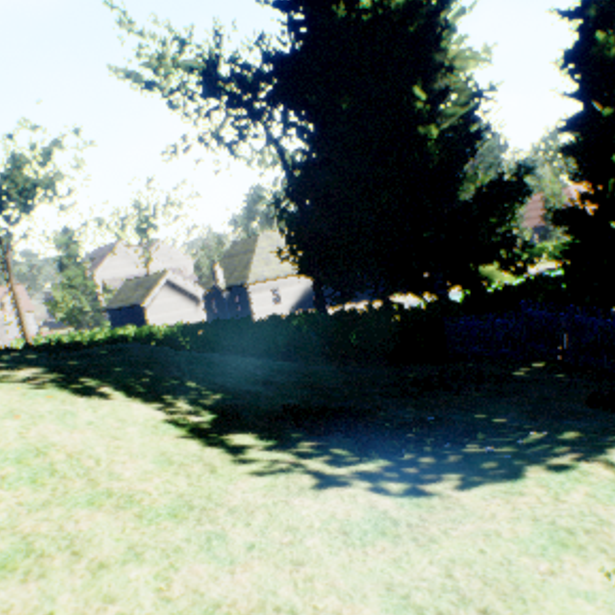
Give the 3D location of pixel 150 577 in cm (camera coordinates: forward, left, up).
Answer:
(483, 118, -204)

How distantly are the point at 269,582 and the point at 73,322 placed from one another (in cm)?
7551

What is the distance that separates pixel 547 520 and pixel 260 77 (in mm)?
33902

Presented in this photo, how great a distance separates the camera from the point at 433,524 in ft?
18.3

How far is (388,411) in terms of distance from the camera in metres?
9.73

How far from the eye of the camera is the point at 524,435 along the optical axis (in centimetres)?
801

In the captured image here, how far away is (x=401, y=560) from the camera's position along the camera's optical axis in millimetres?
4947

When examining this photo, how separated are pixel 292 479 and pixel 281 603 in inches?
92.2

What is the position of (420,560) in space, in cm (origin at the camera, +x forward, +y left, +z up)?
(493, -85, -194)

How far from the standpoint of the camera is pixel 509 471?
261 inches

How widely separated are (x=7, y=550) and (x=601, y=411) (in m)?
7.33

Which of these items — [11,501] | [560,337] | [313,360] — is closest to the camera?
[11,501]

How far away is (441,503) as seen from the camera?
6050 mm

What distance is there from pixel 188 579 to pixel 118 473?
2.69 m

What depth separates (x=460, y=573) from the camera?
467 cm

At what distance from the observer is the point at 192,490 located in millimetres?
6734

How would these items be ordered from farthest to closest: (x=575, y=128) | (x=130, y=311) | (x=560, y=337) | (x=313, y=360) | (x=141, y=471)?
(x=130, y=311) > (x=575, y=128) > (x=313, y=360) > (x=560, y=337) > (x=141, y=471)

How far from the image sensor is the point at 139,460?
759cm

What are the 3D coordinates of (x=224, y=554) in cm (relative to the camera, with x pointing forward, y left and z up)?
(518, 67, -199)

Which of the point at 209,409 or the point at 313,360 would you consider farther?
the point at 313,360

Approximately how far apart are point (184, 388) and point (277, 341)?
2326 cm

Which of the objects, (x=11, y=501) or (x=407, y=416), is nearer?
(x=11, y=501)

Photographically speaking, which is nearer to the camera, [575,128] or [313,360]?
[313,360]
